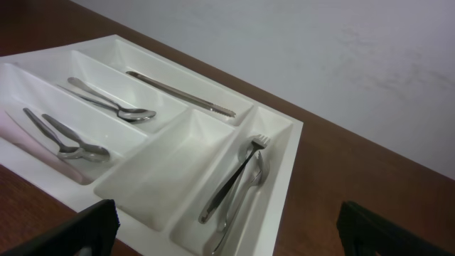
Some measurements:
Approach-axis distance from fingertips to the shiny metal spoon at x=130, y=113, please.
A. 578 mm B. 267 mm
B.
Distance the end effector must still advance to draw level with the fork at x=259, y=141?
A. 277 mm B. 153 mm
A.
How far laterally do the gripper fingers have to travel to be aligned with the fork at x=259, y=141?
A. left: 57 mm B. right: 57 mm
B.
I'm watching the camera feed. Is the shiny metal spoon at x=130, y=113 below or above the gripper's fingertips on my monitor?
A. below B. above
B.
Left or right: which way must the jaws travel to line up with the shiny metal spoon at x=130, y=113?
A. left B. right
A.
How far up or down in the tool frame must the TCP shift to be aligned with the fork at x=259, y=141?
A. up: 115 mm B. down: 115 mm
B.
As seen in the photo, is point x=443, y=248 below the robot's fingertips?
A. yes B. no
A.
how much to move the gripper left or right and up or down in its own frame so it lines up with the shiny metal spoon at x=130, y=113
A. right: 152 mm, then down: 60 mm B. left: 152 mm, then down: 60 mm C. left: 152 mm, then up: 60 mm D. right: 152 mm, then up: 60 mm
B.
